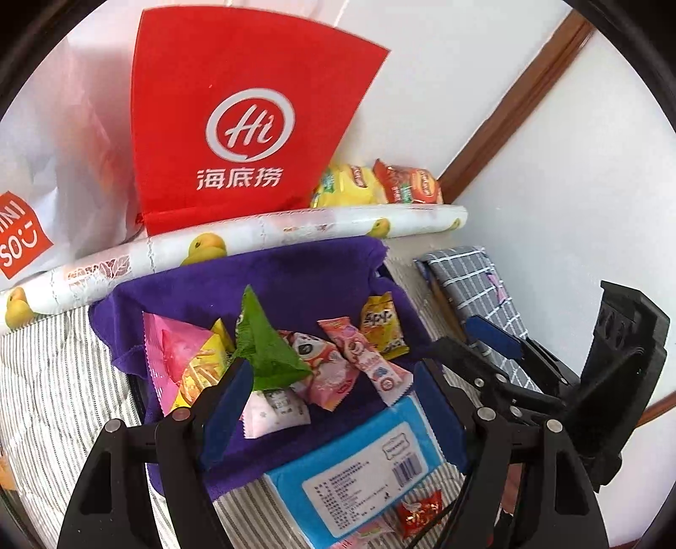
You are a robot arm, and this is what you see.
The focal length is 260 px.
From where the picture was taken, the pink-and-yellow bag at pixel (186, 359) is about 17 cm away.
The distance between the camera and the yellow packet at pixel (382, 325) comes out to 28 cm.
For the spot at (379, 456) versus the purple cloth at pixel (296, 270), closer to the camera is the spot at (379, 456).
The segment joining the spot at (379, 456) and the spot at (342, 436) has a length of 4 cm.
